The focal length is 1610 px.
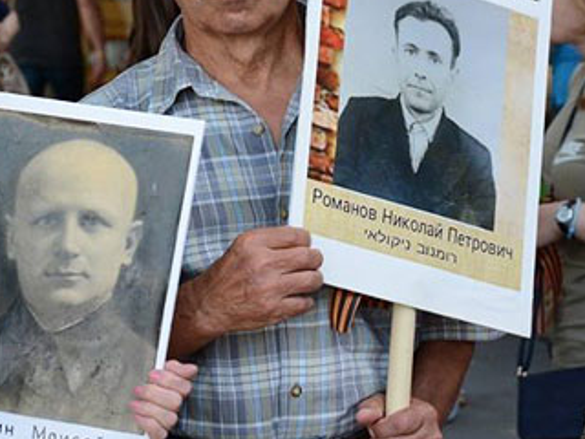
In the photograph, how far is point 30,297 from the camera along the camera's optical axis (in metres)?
2.31

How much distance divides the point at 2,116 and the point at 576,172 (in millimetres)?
1824

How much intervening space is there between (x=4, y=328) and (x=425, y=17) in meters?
0.79

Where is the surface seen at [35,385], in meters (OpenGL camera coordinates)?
(-0.37, -0.24, -2.31)

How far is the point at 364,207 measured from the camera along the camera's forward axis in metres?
2.40

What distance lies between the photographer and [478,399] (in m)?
6.96

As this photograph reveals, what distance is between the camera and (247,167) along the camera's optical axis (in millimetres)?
2590

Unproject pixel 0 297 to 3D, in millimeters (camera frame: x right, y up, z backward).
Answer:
(-421, -113, -2307)

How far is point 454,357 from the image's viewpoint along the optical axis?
2.72m

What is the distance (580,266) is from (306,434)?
1.43m

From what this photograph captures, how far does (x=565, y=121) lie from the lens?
392 cm

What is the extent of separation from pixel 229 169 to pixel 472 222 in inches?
15.6

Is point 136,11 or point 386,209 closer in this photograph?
point 386,209

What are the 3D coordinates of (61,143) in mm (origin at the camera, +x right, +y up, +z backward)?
(-336, 110, -2315)

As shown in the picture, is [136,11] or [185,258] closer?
[185,258]

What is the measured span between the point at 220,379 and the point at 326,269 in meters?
0.29

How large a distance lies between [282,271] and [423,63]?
0.41m

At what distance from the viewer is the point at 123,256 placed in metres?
2.31

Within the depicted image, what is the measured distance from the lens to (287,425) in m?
2.53

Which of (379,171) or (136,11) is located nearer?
(379,171)

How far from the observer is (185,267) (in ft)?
8.34
